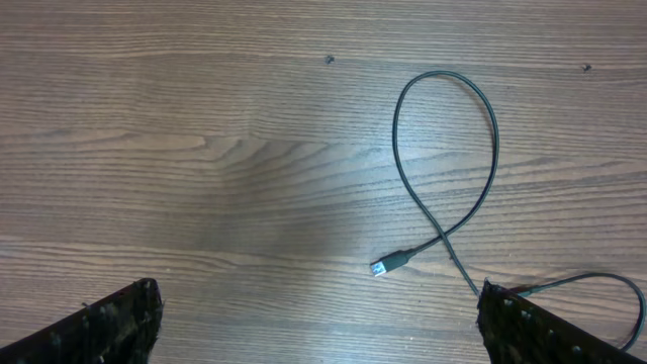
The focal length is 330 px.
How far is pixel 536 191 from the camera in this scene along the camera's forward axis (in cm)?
34.8

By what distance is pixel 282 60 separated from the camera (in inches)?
13.73

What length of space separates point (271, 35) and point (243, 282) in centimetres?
26.6

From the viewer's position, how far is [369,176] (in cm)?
35.0

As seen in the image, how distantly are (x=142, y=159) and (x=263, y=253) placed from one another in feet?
0.54

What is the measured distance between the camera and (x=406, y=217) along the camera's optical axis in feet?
1.15

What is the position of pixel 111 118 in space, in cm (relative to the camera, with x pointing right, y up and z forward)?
(-23.0, 6.9, 35.2)

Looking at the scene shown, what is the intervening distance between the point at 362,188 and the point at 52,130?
1.123 feet

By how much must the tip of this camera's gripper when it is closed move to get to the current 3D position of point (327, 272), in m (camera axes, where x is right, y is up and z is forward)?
(0.003, -0.063, 0.258)

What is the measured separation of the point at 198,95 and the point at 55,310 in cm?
28.5

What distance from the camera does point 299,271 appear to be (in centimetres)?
35.3

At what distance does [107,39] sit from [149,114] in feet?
0.30

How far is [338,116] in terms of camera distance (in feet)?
1.15

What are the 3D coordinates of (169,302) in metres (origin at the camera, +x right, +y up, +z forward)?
(-0.169, -0.131, 0.356)

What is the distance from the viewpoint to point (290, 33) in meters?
0.35

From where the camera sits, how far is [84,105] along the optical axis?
1.156 feet

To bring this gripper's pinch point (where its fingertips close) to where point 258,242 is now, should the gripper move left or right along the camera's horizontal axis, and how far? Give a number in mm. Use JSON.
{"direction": "left", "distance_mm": 70}

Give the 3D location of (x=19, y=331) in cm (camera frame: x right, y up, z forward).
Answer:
(-33.5, -16.4, 35.9)

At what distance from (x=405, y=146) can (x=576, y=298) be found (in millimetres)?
248

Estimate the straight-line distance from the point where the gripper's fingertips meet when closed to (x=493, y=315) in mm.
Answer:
47

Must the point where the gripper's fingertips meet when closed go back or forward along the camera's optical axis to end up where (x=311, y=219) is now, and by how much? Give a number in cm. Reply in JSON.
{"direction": "forward", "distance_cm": 25.7}

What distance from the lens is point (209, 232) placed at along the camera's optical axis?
13.91 inches
